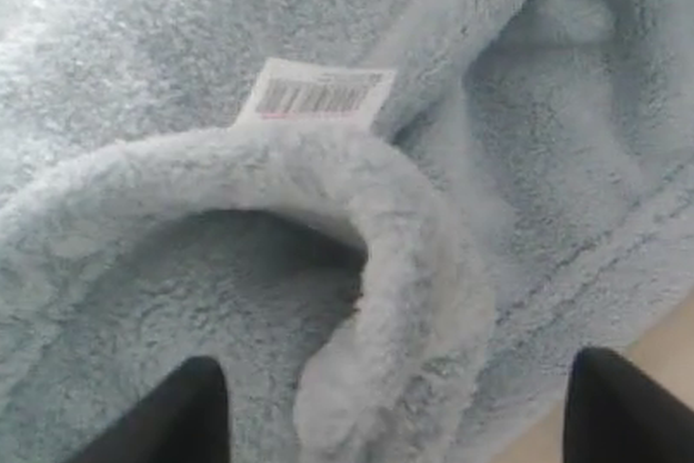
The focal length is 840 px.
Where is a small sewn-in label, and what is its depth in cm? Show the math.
Location: (291, 92)
Endpoints: (251, 90), (386, 96)
Size in pixels = sqrt((386 - 251)**2 + (96 - 90)**2) = 135 px
Physical size ~ 3.1 cm
Distance = focal length * physical size / size in pixels = 840 * 3.1 / 135 = 19.3 cm
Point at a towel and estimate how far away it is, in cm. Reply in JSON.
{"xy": [625, 40], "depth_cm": 21.8}
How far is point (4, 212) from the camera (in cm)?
14.0
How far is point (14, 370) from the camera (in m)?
0.144
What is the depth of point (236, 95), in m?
0.194
